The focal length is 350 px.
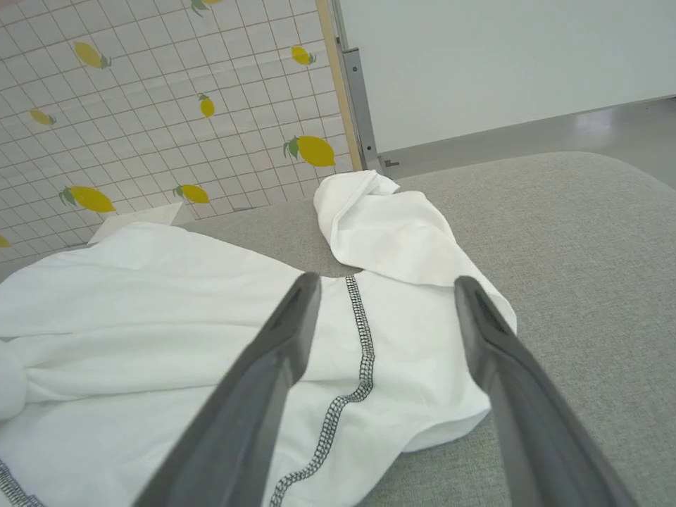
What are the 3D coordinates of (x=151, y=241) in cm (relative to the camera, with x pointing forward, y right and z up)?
(38.8, -19.5, 1.2)

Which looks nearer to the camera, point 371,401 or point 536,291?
point 371,401

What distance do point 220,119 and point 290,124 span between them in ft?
0.514

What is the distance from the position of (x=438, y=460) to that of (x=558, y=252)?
186mm

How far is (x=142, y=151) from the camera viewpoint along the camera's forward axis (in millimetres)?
859

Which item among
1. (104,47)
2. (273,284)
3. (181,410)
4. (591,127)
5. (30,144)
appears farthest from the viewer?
(591,127)

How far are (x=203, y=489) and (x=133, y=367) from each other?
8.39 inches

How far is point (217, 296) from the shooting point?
11.65 inches

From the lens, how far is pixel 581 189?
0.316 m

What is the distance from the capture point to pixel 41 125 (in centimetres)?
81.3

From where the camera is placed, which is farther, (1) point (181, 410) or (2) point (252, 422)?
(1) point (181, 410)

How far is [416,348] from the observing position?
8.63 inches

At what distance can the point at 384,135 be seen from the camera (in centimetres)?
103.9

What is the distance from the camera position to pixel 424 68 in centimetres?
91.9

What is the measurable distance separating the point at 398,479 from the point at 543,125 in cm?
121.5

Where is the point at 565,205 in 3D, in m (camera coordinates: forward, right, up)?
(0.301, 0.212, 0.045)

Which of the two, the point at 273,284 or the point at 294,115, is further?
the point at 294,115

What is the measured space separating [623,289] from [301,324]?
25.1 cm

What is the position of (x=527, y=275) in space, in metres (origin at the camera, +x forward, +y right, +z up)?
(0.247, 0.143, -0.017)

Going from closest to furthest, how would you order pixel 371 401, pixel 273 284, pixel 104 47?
pixel 371 401, pixel 273 284, pixel 104 47

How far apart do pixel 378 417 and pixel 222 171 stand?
82.6 centimetres

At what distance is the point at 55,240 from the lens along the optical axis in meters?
1.022

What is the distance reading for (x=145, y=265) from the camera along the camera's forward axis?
364 millimetres
